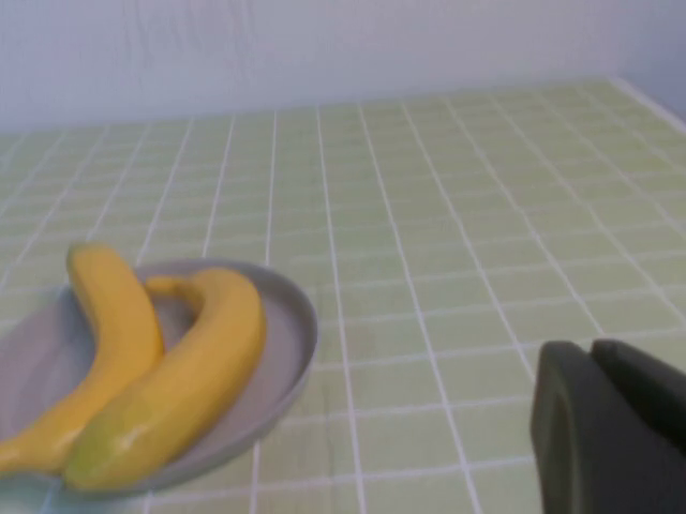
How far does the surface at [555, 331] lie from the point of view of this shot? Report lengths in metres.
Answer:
0.390
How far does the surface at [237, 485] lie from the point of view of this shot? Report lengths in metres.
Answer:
0.310
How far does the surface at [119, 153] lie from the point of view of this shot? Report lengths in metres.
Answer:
0.684
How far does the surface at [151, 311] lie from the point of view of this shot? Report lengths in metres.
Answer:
0.381
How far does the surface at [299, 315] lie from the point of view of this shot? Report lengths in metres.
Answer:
0.410
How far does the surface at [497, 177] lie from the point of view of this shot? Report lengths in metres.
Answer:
0.573
